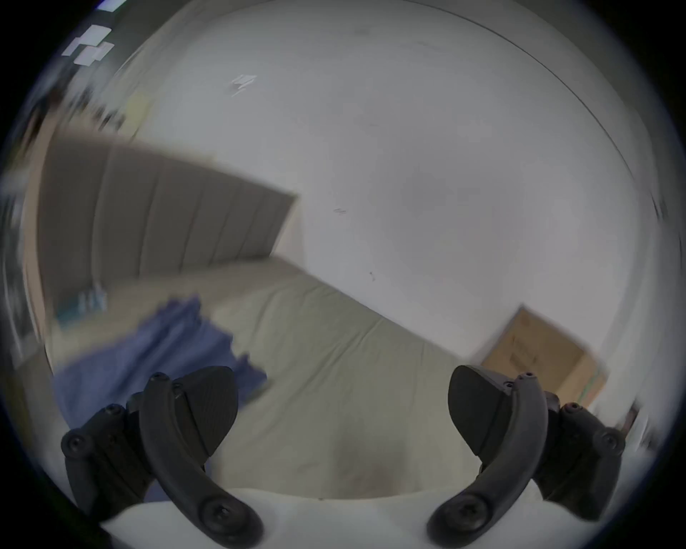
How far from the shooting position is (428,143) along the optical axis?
2.945ft

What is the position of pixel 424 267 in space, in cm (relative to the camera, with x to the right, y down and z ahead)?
(43.1, -4.0, 102.8)

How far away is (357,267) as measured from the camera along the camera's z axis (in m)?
1.10

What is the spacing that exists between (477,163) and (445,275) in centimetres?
66.7

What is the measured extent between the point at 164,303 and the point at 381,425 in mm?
639

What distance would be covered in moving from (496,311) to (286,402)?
1.19 meters

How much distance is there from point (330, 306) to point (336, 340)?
0.25 metres

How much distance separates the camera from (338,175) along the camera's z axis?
103.7cm

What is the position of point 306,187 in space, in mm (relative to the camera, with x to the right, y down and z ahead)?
(-210, -505, 1085)

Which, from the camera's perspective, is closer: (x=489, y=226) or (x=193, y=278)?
(x=193, y=278)

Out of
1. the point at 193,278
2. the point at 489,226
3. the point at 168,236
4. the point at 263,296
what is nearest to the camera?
the point at 168,236

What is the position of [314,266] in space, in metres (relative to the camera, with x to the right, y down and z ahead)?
(-0.162, -0.049, 1.155)

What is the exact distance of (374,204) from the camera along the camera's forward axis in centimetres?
102.6

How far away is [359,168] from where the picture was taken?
1.01 m

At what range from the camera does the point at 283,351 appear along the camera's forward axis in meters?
0.51

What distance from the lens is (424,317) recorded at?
107.4 cm

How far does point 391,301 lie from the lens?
43.16 inches

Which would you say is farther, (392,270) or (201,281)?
(392,270)

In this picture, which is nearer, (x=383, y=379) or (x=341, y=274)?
(x=383, y=379)

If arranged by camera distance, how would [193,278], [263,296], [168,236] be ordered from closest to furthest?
[168,236] → [193,278] → [263,296]

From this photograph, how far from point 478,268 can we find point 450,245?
21.6cm

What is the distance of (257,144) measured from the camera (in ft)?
3.61

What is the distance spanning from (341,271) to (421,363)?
25.02 inches
